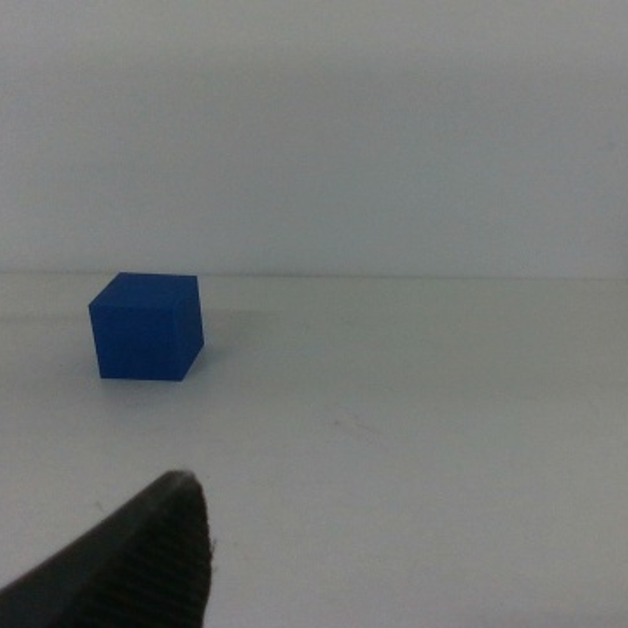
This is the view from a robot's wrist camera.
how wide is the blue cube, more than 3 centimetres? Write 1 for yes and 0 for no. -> 1
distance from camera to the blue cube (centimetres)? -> About 48.1 centimetres
